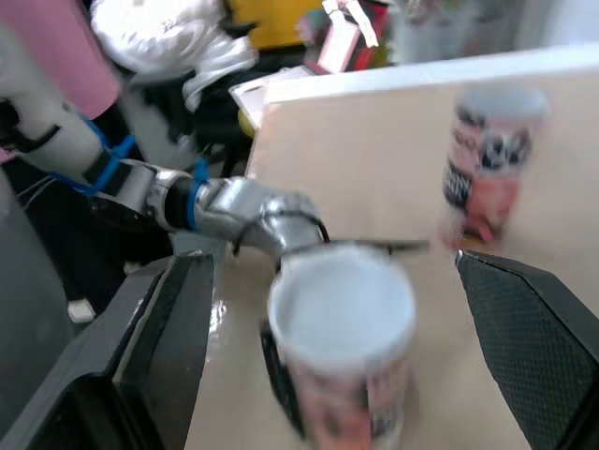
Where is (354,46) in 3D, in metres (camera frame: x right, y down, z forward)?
(0.133, -0.451, 0.921)

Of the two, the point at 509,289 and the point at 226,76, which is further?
the point at 226,76

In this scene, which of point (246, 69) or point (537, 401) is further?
point (246, 69)

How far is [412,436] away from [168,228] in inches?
11.84

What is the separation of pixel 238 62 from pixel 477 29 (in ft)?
2.34

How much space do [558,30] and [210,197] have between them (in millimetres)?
1022

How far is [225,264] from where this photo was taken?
1.274 ft

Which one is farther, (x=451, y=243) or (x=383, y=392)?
(x=451, y=243)

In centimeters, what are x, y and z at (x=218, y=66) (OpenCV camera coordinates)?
(-26.9, -51.6, 118.6)

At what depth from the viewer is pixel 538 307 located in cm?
6.9

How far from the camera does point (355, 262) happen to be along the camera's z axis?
207 mm

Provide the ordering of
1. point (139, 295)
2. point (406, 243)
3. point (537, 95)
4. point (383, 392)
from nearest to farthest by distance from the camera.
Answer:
point (139, 295)
point (383, 392)
point (537, 95)
point (406, 243)

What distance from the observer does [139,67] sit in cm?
118.7

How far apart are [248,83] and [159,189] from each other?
0.57 metres

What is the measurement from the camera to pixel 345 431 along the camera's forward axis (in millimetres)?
206

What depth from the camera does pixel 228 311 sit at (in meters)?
0.34

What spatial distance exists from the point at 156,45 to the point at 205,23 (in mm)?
176

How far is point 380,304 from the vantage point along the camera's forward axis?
186 mm

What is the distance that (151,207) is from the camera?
0.39 m

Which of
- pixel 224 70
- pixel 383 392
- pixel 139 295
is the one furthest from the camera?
pixel 224 70

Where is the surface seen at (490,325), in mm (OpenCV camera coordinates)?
(46, 24, 88)

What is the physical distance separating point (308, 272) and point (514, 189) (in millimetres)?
212

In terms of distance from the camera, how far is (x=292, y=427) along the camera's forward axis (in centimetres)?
25.8
